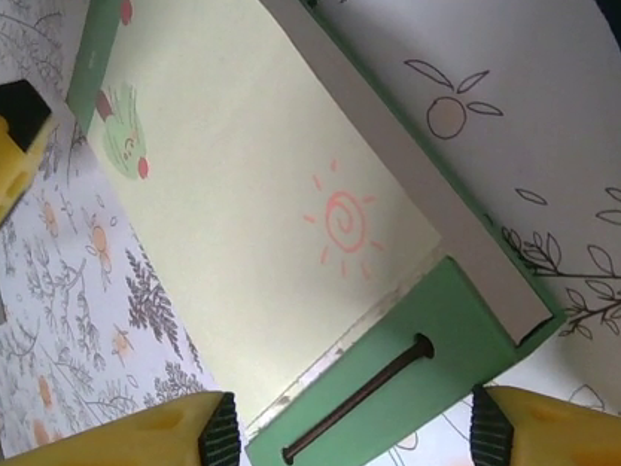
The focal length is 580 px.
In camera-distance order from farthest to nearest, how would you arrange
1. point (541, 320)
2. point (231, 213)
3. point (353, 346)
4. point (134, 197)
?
1. point (134, 197)
2. point (231, 213)
3. point (353, 346)
4. point (541, 320)

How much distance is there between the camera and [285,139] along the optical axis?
11.5cm

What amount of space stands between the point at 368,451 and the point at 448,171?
0.059 m

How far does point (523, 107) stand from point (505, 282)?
2.9 cm

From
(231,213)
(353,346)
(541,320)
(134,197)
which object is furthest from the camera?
(134,197)

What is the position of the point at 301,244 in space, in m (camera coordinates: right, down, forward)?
(-0.002, 0.002, 0.119)

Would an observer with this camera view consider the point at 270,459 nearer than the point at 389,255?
No

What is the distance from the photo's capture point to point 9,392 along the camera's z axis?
17.45 inches

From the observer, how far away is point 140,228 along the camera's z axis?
0.564 feet

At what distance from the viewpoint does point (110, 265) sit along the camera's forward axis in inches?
9.54

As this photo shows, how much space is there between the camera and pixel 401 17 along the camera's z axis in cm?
10.6

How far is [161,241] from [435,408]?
9.2 centimetres

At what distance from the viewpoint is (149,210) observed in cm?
16.6

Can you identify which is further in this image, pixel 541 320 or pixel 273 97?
pixel 273 97

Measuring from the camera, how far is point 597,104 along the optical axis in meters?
0.083

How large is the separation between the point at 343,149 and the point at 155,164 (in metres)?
0.071

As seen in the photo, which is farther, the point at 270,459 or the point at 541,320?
the point at 270,459

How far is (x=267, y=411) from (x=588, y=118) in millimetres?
98

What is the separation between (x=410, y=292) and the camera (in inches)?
3.97

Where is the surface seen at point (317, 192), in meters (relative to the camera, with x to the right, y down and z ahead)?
(0.002, -0.008, 0.112)

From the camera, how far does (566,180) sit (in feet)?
0.296

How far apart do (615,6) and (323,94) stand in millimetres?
50

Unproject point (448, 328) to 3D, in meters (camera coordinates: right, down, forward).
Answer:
(0.023, 0.016, 0.097)
